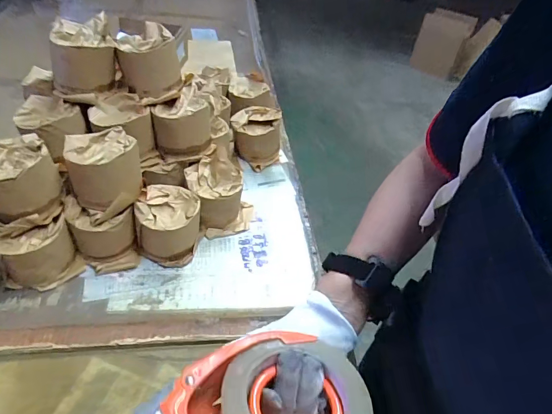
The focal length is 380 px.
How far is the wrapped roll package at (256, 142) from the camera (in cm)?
78.3
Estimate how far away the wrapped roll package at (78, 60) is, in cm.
59.7
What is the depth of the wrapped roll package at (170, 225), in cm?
57.7
